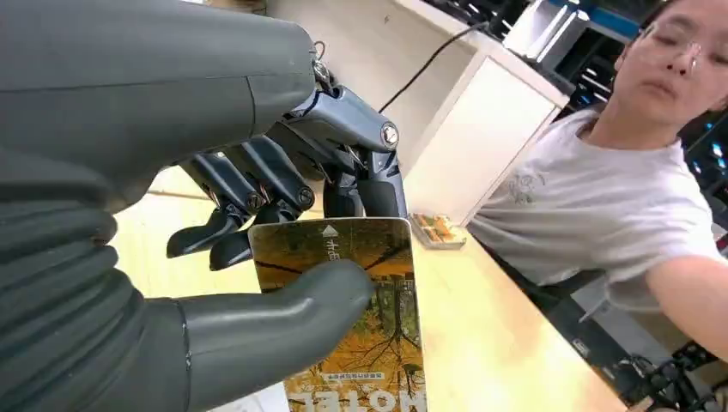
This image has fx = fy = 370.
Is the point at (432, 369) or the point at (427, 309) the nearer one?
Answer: The point at (432, 369).
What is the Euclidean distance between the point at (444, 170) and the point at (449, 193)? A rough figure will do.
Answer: ~5 cm.
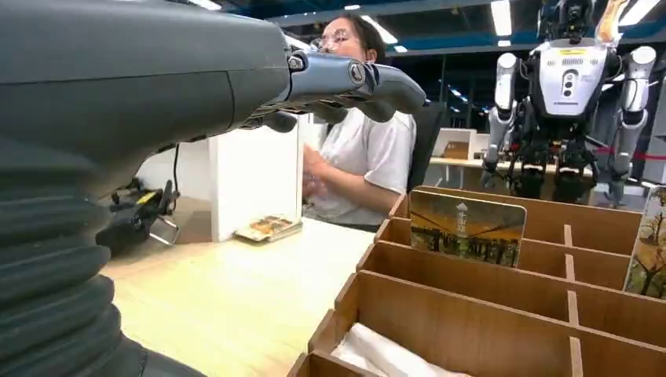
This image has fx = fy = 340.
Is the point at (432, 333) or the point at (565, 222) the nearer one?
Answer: The point at (432, 333).
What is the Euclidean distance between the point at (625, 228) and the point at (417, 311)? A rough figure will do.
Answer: ~13 cm.
